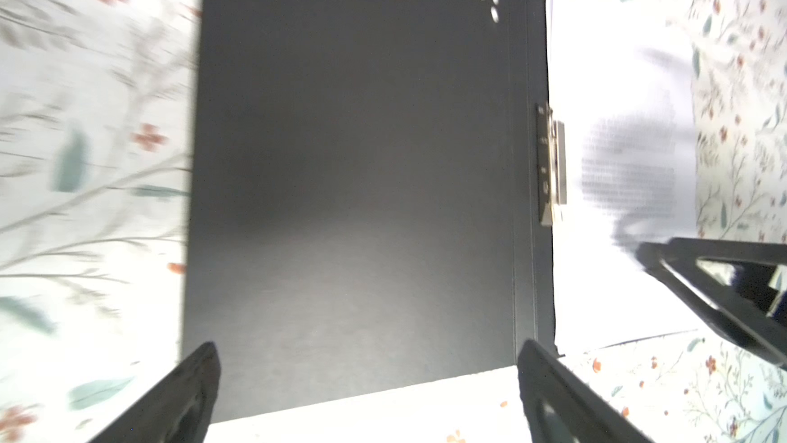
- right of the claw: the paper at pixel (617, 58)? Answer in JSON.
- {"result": true}
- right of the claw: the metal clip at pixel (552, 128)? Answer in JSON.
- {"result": true}
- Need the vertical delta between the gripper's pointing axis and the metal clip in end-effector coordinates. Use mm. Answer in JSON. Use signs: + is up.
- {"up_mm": 10}
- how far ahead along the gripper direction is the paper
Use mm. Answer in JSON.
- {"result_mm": 264}
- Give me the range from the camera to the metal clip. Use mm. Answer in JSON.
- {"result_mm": 270}
